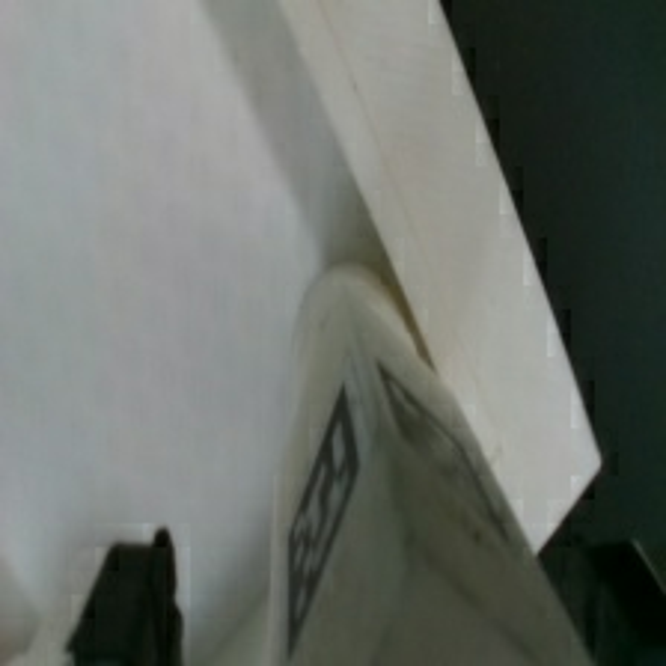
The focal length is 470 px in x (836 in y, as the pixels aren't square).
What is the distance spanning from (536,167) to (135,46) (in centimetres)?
11.2

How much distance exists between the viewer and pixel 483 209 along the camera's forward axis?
10.9 centimetres

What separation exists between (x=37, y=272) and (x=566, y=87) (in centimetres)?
14.9

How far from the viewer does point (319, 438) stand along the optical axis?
0.09 meters

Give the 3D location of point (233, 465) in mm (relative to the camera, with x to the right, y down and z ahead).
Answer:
(-31, 23, 141)

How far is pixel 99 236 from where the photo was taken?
0.13m

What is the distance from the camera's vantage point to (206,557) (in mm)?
145

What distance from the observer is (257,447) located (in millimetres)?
140

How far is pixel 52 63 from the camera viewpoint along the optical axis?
0.12 metres

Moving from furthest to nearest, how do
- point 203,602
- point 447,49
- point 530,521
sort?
point 203,602
point 530,521
point 447,49

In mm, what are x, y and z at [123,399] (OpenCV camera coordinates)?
(-61, 12, 135)

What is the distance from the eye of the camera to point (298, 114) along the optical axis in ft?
0.41

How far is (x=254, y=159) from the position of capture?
0.418ft

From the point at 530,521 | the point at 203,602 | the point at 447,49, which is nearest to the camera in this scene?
the point at 447,49

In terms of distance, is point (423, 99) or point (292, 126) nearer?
point (423, 99)

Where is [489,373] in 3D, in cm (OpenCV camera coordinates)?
(3.7, 0.6, 11.5)

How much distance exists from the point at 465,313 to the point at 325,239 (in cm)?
4.1

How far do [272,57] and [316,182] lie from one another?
22 mm

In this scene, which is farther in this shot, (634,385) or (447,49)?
(634,385)

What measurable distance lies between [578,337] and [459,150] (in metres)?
0.07

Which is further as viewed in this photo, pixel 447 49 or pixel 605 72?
pixel 605 72

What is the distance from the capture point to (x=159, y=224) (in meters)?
0.13
